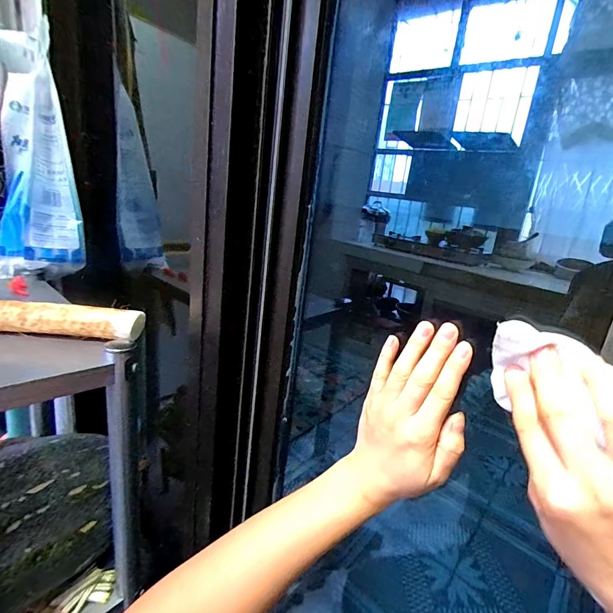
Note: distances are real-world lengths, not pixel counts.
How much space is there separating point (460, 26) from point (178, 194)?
2256 millimetres

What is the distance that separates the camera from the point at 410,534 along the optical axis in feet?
3.46

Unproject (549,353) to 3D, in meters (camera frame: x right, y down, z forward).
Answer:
(0.164, 0.031, 0.224)

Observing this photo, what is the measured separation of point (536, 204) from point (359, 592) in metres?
2.03

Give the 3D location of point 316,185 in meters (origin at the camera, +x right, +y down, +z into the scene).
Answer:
(0.012, -0.125, 0.364)

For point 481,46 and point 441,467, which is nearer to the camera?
point 441,467

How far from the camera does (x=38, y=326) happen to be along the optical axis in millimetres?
433

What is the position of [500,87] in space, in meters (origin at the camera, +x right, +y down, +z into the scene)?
(1.171, -1.314, 2.013)

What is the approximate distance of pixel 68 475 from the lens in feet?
1.64

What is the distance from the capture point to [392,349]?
312mm

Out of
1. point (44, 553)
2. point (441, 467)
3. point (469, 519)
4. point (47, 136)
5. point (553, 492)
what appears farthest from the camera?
point (469, 519)

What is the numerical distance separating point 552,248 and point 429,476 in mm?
2126

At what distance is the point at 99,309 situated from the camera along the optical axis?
451 mm

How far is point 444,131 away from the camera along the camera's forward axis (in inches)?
86.66

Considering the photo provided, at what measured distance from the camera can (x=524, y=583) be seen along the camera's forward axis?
92.3 centimetres

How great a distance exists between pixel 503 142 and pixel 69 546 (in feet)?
8.19

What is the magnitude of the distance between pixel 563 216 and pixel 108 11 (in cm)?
211.7

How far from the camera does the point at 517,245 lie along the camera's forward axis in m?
1.86

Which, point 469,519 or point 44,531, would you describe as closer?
point 44,531

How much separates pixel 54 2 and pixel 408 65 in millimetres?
2269

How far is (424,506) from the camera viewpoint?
1.13 metres

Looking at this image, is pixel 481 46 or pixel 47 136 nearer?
pixel 47 136

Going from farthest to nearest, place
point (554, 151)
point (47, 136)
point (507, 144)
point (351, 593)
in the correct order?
point (507, 144)
point (554, 151)
point (351, 593)
point (47, 136)
